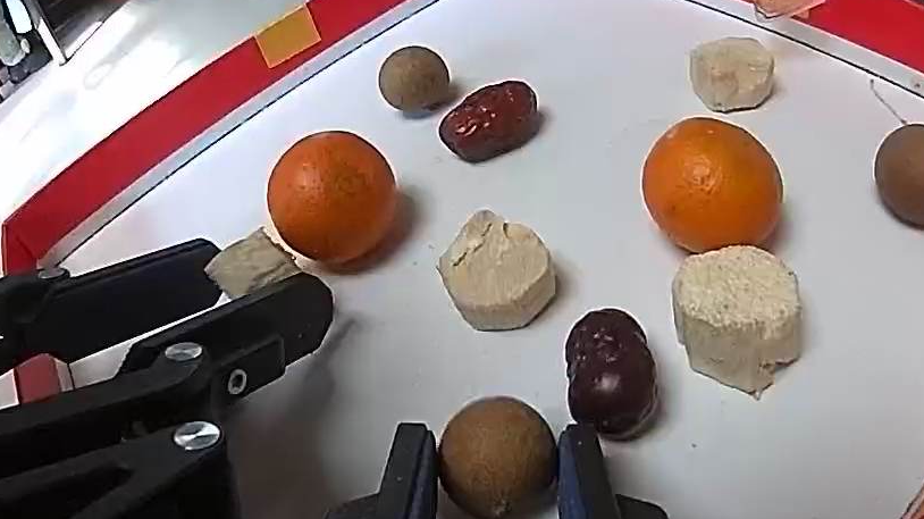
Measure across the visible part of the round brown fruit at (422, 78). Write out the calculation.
Physical span ≈ 2.3 cm
Opposite edges: (380, 87), (449, 73)
Span in the image = √((449 − 380)² + (87 − 73)²) = 70 px
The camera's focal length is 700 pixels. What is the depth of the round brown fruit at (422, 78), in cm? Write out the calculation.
Distance = focal length × physical span ÷ span in the image = 700 × 2.3 ÷ 70 = 23.0 cm
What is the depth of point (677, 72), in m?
0.217
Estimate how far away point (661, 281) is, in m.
0.159
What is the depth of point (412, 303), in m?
0.173
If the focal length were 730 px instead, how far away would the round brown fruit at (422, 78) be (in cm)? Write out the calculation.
Distance = focal length × physical span ÷ span in the image = 730 × 2.3 ÷ 70 = 24.0 cm
